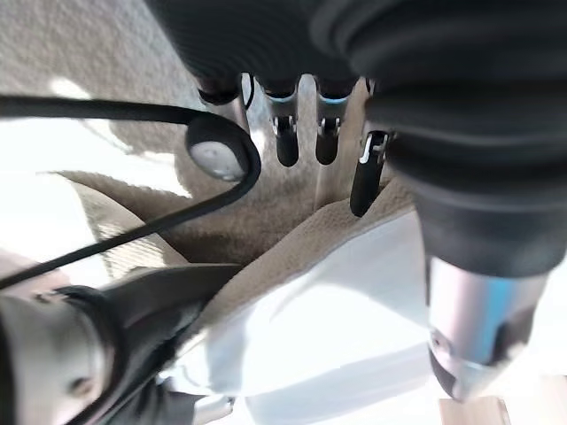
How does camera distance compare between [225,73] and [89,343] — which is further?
[89,343]

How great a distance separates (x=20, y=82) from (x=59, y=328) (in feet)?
0.508

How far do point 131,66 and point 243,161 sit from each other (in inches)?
3.93

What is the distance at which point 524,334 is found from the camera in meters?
0.081

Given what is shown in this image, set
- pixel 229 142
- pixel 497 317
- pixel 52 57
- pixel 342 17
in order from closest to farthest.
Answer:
pixel 342 17, pixel 497 317, pixel 229 142, pixel 52 57

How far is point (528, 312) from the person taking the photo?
2.99 inches

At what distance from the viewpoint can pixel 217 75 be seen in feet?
0.268

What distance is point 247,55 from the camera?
0.225 feet

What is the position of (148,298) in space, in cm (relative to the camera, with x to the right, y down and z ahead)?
(-8.4, 4.2, 16.5)

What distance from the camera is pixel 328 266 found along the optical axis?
0.161 m

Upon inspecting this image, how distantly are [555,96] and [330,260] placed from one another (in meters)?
0.124

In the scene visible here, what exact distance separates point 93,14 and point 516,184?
20.1cm

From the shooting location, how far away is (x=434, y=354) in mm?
100

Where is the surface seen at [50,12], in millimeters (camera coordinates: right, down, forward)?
(-127, -114, 143)

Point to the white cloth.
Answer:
(328, 328)

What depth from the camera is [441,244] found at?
74 millimetres

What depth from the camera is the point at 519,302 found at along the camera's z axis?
7.3cm

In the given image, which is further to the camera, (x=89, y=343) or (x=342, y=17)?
(x=89, y=343)
